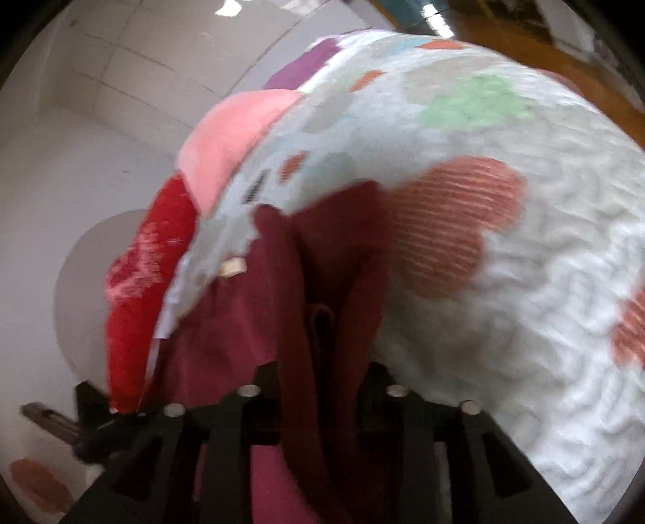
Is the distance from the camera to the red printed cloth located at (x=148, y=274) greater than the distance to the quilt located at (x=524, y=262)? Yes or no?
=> Yes
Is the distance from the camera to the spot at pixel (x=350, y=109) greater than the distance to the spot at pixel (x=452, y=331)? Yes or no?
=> Yes
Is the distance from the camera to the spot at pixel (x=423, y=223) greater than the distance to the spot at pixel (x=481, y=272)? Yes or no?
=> Yes
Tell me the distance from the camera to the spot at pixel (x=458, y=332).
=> ~100mm
